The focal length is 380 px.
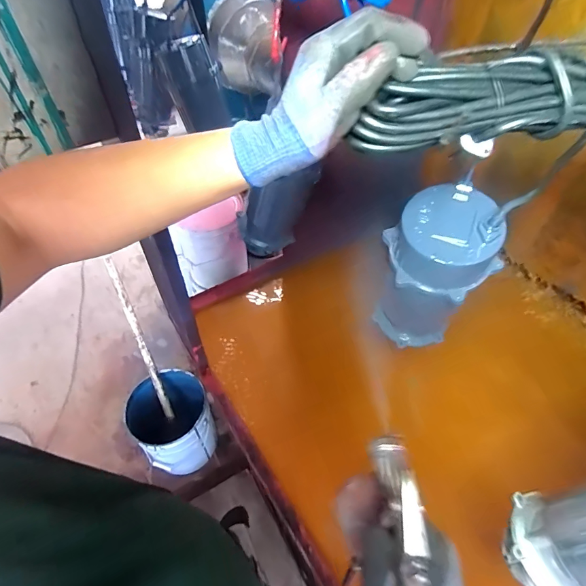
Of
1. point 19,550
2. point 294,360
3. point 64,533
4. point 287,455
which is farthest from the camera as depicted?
point 294,360

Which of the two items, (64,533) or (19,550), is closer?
(19,550)

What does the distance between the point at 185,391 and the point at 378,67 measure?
1381 millimetres

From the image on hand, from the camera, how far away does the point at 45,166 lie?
1.133 feet

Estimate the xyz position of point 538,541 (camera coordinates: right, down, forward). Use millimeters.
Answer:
(324, 327, 505)

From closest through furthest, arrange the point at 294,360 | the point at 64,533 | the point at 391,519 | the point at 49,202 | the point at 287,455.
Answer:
the point at 64,533 → the point at 391,519 → the point at 49,202 → the point at 287,455 → the point at 294,360

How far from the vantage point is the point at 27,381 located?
5.751ft

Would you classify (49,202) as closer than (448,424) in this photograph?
Yes

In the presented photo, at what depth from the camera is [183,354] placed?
1.856 meters

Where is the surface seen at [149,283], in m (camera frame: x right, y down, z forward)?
(-0.801, -0.051, 2.148)

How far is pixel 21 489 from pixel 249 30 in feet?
8.827

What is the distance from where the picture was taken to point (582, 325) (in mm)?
1385

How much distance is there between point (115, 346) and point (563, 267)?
1914 millimetres

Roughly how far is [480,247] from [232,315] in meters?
1.054

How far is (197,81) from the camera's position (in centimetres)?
97.0

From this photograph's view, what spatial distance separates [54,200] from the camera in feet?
1.120

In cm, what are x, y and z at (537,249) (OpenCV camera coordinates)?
(84.9, -15.2, 133.3)

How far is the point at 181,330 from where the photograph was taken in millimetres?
1107

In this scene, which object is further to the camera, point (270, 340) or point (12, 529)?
point (270, 340)

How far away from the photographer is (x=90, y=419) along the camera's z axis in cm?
169.2

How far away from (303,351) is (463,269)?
844 millimetres

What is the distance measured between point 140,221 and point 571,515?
1.941 feet

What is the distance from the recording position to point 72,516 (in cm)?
26.9
